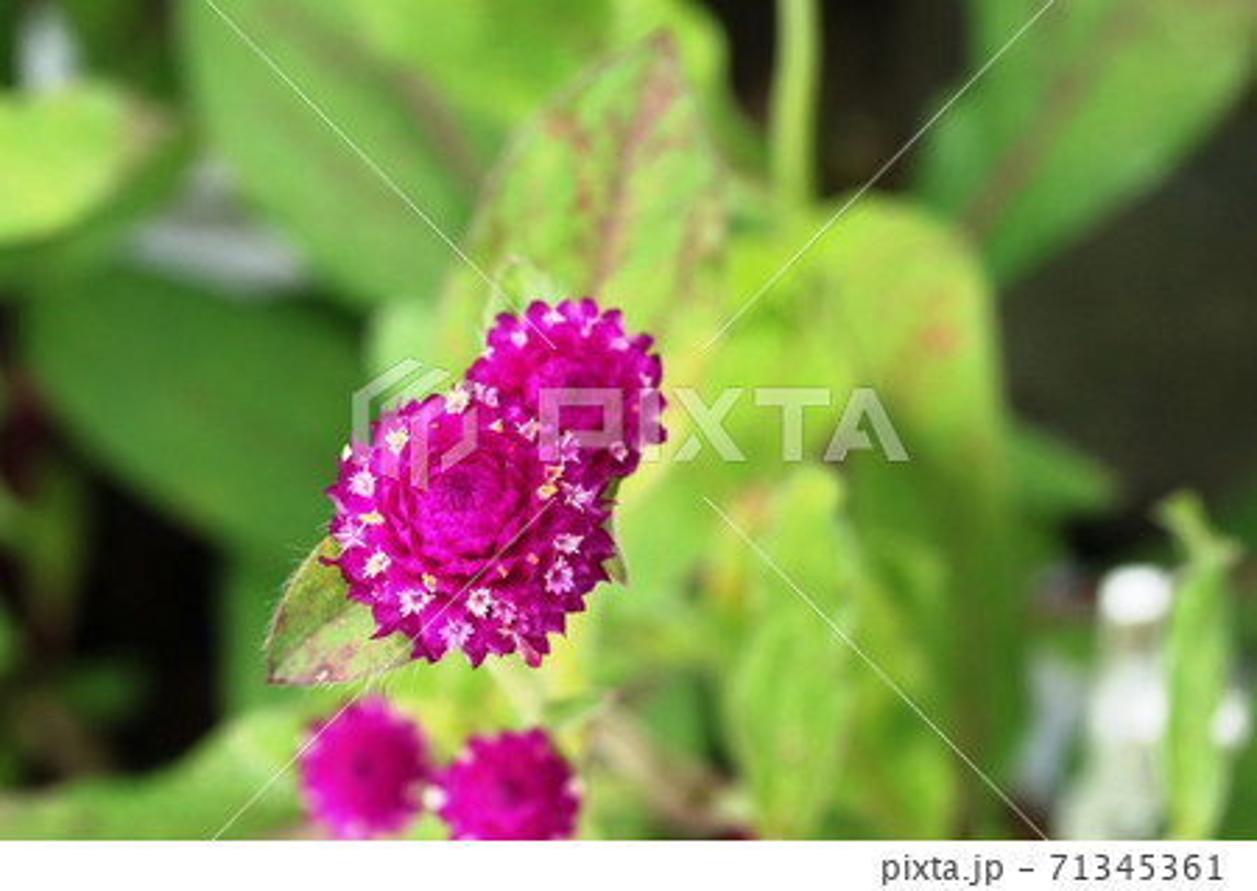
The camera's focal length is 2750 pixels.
Q: Between the green leaf seen at (945, 465) and the magenta globe amaranth flower seen at (467, 529), which is nearer the lens? Return JSON.
A: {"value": "magenta globe amaranth flower"}
Q: Between point (780, 601) and point (219, 423), which is nearer the lens? Return JSON.
A: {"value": "point (780, 601)"}
Q: How far is point (1255, 18) from me, looking through this camera, in mm? Roughly is fine. Return JSON.
A: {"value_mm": 328}
Q: Would you say point (453, 15) sits under 200 millimetres away from the camera? Return JSON.
A: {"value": false}
